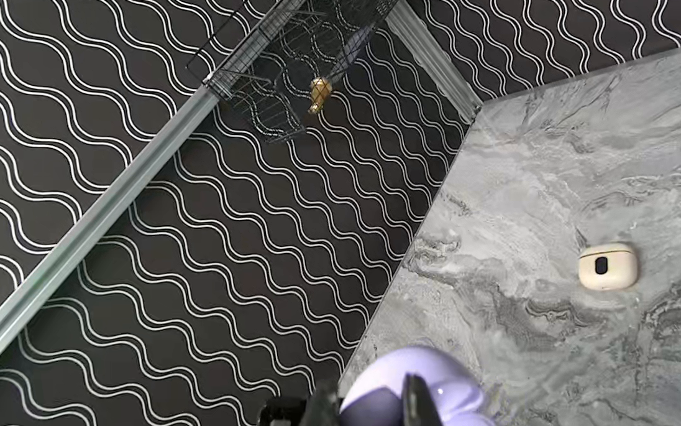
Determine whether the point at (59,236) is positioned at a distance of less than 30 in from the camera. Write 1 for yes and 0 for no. 1
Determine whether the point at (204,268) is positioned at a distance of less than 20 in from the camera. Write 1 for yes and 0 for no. 0
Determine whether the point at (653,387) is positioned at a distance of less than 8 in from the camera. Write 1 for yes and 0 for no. 0
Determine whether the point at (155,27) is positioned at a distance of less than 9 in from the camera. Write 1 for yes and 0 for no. 0
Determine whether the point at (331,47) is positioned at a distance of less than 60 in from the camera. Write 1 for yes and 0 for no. 1
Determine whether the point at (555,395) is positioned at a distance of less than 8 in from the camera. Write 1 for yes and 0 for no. 0
